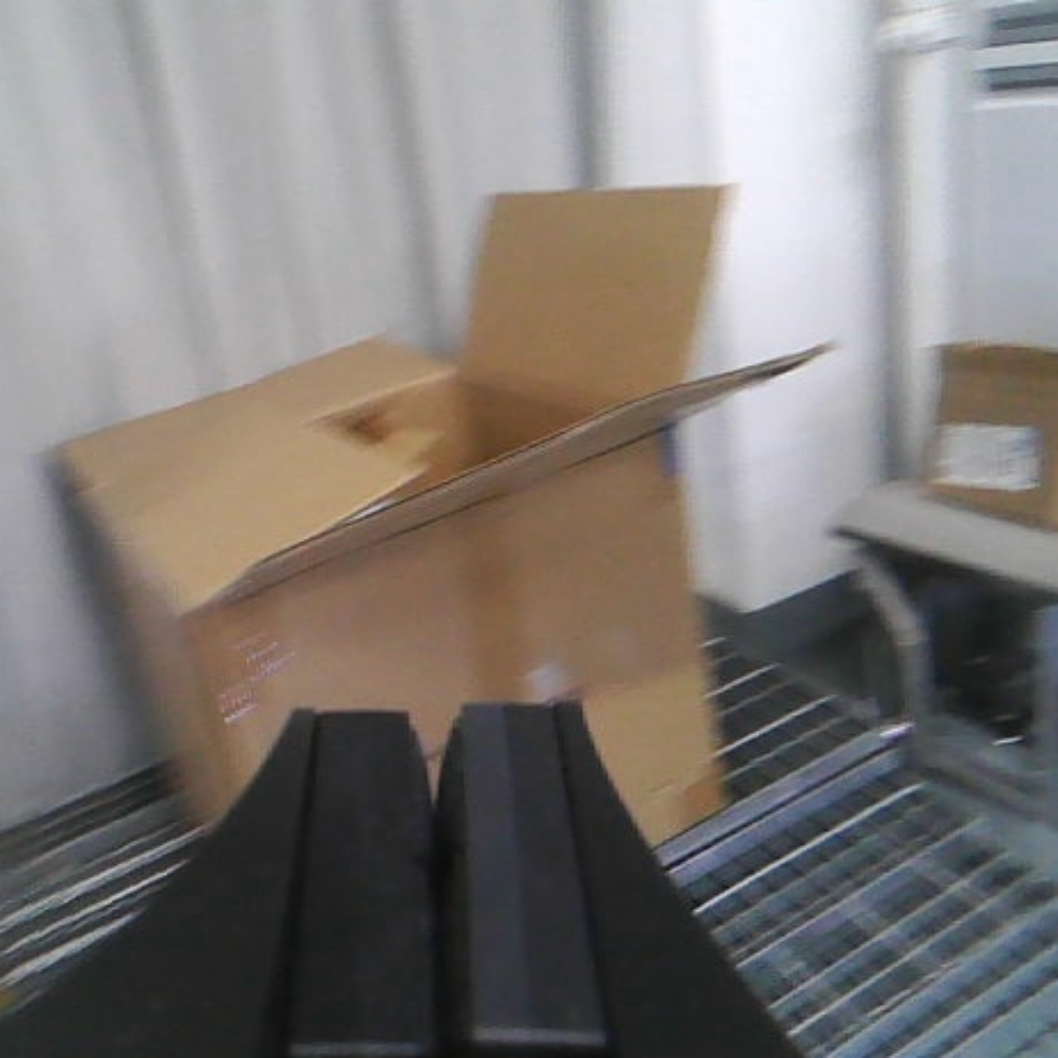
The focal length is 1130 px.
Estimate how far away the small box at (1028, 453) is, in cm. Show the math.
True size ≈ 19.8 cm
Opposite edges: (1021, 518), (1040, 350)
Size in pixels = √((1040 - 1021)² + (518 - 350)²) = 169 px
Depth = focal length · true size / size in pixels = 1130 · 19.8 / 169 = 132.4 cm
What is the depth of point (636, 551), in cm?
105.6
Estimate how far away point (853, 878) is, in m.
1.16
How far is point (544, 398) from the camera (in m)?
1.23
